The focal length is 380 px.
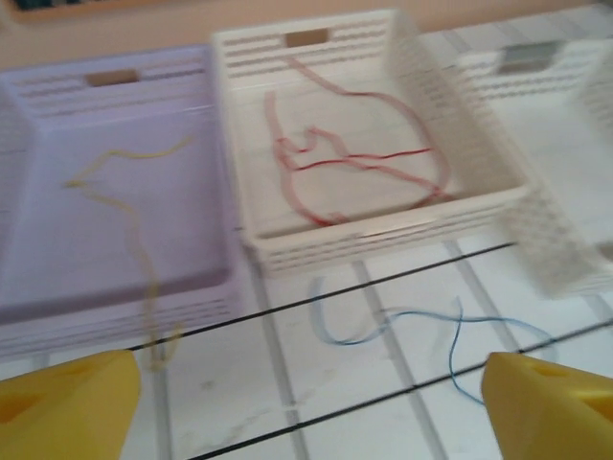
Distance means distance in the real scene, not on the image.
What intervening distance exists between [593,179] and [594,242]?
0.302ft

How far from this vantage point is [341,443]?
11.38 inches

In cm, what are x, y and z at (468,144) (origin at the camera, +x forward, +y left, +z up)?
(40.1, -17.4, 9.3)

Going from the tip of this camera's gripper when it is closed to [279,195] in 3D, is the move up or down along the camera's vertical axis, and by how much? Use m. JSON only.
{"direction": "up", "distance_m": 0.074}

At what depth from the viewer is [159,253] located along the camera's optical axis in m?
0.385

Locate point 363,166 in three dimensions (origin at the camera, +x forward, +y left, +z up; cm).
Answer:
(44.8, -6.9, 7.8)

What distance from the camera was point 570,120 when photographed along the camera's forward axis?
1.610 ft

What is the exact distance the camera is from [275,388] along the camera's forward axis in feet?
1.024

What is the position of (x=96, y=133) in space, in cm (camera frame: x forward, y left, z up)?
(48.7, 27.0, 12.8)

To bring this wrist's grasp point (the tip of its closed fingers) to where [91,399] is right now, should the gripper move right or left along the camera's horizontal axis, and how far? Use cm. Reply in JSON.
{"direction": "left", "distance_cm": 4.4}

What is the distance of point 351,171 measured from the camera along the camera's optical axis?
443 mm

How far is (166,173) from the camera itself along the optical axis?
44.6cm

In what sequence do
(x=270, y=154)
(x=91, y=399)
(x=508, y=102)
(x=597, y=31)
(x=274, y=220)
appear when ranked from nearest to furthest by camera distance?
(x=91, y=399) → (x=274, y=220) → (x=270, y=154) → (x=508, y=102) → (x=597, y=31)

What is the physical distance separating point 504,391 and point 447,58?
1.977 feet

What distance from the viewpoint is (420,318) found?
1.132 feet

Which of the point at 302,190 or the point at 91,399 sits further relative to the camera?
the point at 302,190

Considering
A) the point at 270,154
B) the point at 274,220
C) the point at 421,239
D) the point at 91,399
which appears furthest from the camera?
the point at 270,154

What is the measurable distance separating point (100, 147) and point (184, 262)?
0.216m

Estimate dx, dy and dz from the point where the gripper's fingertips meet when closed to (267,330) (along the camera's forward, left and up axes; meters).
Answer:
(0.247, 0.035, -0.054)

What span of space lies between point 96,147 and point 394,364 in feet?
1.415

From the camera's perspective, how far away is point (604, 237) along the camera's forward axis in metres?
0.390

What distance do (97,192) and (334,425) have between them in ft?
1.164

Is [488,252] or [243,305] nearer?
[243,305]

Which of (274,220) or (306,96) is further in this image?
(306,96)

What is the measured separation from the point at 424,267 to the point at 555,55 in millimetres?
321

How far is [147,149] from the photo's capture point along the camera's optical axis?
0.469m

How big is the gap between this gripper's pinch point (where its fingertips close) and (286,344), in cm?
24.8
